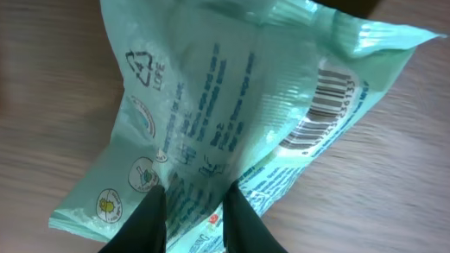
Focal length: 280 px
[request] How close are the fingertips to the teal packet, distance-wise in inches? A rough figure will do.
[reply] 2 inches.
